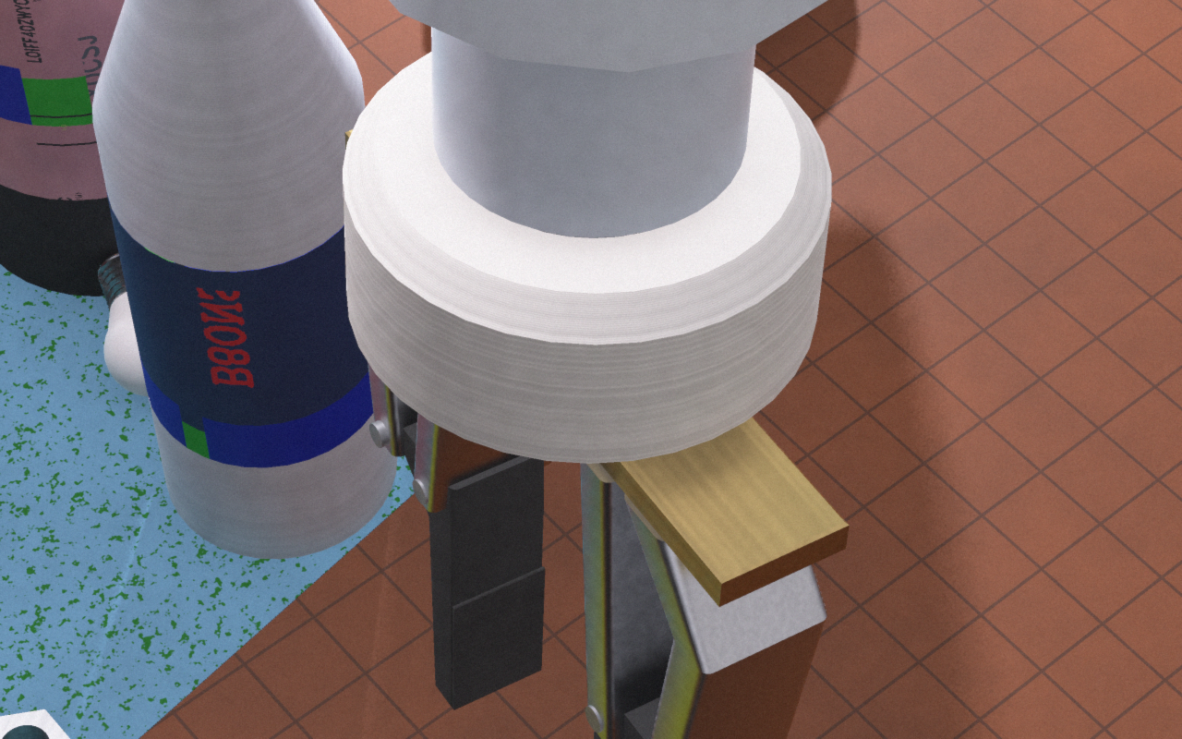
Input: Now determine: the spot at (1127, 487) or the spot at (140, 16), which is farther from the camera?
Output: spot at (1127, 487)
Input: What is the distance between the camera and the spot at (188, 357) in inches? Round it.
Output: 27
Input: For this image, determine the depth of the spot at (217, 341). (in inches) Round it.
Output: 27
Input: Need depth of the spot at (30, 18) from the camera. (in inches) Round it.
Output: 28
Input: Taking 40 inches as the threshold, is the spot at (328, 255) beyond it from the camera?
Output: no
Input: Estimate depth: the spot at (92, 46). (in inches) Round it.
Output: 28
